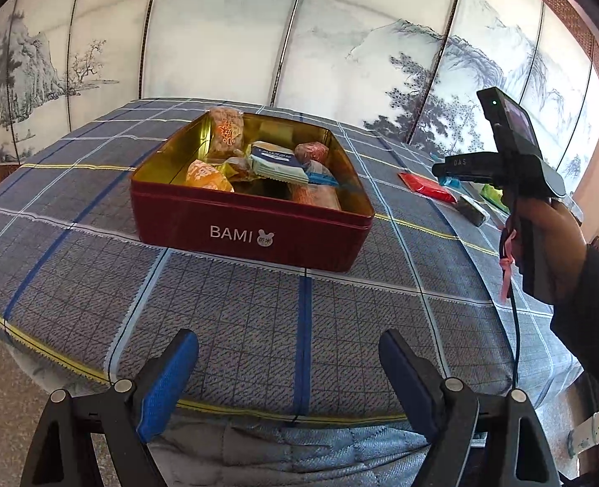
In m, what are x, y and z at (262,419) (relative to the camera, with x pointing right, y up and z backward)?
(-0.019, -0.093, -0.113)

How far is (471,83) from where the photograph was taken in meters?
0.667

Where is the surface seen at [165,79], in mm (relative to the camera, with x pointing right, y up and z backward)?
(-459, 588, -678)

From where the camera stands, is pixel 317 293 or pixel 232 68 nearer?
pixel 317 293

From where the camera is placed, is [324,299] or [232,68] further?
[232,68]

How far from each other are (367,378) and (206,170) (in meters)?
0.192

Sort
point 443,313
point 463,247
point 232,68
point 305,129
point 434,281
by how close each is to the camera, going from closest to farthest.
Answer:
1. point 443,313
2. point 434,281
3. point 463,247
4. point 305,129
5. point 232,68

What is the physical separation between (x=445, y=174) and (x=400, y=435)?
11.64 inches

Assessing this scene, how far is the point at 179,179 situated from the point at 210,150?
0.201ft

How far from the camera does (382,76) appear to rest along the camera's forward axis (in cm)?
69.7

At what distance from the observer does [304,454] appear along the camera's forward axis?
139 millimetres

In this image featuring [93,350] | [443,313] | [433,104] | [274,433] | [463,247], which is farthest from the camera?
[433,104]

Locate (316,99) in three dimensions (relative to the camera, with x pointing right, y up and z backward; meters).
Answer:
(0.061, 0.482, -0.764)

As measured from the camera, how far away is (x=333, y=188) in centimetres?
26.1

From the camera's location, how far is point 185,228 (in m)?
0.163

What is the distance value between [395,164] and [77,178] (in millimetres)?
538

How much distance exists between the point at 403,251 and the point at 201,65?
85.3 cm

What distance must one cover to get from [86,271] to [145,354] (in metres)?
0.083

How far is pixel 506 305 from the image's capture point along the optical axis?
226mm

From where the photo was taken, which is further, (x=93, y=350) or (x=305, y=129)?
(x=305, y=129)

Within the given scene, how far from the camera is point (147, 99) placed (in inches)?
22.22

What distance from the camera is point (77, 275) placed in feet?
0.426

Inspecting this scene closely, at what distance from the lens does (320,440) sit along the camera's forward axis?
144mm
